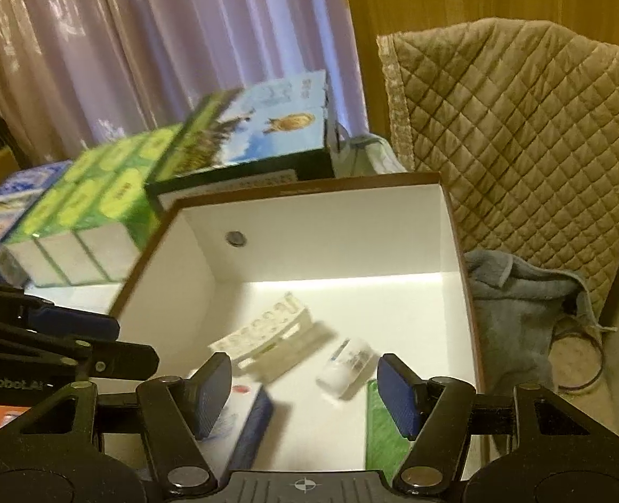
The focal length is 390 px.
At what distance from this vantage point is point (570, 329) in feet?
2.024

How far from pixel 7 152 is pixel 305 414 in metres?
1.397

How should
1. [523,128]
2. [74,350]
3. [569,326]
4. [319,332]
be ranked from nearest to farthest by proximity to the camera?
[74,350] < [319,332] < [523,128] < [569,326]

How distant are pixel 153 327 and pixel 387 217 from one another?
221 millimetres

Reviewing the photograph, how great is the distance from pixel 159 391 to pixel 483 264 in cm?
57.2

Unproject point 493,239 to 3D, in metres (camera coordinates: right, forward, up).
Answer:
(0.284, 0.573, 0.021)

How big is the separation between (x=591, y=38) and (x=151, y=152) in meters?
0.672

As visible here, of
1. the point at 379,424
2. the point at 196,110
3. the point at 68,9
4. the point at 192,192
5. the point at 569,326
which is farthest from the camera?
the point at 68,9

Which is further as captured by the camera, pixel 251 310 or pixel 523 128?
pixel 523 128

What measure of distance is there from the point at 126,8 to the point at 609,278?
1.622 metres

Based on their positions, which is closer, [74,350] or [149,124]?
[74,350]

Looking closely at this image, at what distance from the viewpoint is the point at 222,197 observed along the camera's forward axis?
35.3cm

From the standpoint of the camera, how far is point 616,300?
0.639 metres

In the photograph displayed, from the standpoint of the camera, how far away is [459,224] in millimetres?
561

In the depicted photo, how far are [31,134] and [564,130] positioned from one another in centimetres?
209.6

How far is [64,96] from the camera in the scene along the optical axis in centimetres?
143.7

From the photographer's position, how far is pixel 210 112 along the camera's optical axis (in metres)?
0.517

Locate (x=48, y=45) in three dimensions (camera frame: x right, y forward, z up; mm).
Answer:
(-1097, 1265, 890)

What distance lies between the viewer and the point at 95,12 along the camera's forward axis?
1.178 metres

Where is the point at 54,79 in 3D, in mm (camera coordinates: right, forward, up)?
(-1114, 1379, 767)

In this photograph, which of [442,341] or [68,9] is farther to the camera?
[68,9]

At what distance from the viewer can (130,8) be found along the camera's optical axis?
115.9cm

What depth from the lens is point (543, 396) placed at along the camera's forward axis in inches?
3.01
